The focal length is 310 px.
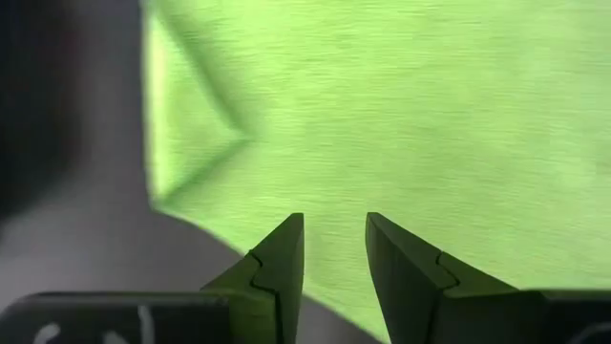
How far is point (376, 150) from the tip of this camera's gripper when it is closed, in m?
0.043

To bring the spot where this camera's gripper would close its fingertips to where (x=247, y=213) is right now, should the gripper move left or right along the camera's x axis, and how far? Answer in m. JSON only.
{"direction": "left", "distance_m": 0.039}

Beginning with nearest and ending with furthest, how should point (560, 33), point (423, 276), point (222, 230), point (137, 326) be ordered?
point (137, 326) < point (423, 276) < point (560, 33) < point (222, 230)

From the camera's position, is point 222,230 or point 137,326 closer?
point 137,326

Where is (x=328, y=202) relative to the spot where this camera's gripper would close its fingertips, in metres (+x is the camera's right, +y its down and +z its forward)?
(-0.001, -0.007, 0.031)

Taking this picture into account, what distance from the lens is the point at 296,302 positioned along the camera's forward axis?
0.085m

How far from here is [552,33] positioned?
116mm

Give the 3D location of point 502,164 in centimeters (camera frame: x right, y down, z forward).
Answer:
(7.9, -0.4, 12.4)

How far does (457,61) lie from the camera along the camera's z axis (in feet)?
0.409

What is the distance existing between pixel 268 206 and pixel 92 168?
0.331ft

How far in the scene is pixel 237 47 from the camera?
0.144m

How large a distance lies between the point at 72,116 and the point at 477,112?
0.201 meters

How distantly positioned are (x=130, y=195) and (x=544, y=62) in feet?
0.646

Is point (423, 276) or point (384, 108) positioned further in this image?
point (384, 108)

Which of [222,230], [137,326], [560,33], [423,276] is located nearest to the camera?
[137,326]

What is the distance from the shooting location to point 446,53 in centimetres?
12.5

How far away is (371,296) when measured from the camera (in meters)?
0.139

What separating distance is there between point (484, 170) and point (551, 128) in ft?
0.094

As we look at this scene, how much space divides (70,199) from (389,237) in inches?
6.91

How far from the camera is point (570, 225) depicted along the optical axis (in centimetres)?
12.1

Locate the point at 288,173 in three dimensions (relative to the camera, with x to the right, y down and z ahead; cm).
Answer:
(-0.9, -0.1, 14.3)

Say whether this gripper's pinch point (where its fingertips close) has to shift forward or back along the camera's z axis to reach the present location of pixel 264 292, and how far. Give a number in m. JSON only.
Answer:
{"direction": "back", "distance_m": 0.053}

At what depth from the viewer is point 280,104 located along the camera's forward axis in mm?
142

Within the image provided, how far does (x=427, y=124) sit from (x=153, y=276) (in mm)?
154

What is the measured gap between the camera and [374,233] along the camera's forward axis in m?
0.093

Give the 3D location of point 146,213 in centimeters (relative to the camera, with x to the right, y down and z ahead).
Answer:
(-8.4, 2.0, 16.0)
